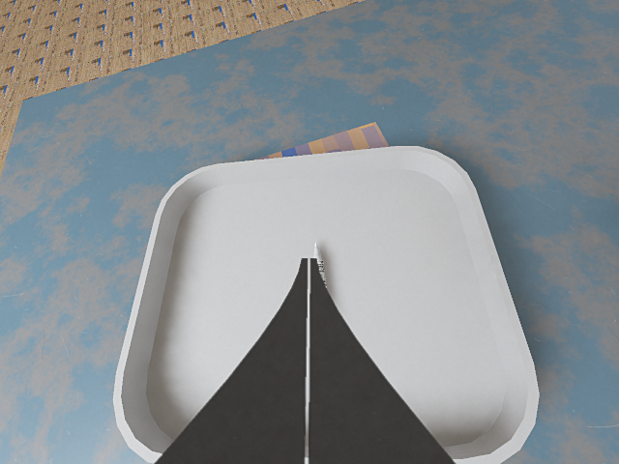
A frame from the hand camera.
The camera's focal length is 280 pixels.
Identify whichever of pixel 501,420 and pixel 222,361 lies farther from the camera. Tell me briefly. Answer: Of pixel 501,420 and pixel 222,361, the one sitting further away is pixel 222,361.
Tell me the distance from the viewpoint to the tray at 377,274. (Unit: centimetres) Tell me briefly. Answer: The tray at 377,274 sits 26.6 centimetres from the camera.
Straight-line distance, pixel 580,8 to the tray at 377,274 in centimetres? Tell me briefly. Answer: The actual distance between pixel 580,8 and the tray at 377,274 is close to 49.3 centimetres.
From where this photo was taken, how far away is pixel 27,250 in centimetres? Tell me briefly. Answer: Pixel 27,250 lies at roughly 33.1 centimetres from the camera.
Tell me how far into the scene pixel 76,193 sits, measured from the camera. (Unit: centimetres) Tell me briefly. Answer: The range from the camera to pixel 76,193 is 36.1 centimetres.
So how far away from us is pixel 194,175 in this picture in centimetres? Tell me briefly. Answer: Seen from the camera, pixel 194,175 lies at a depth of 30.6 centimetres.
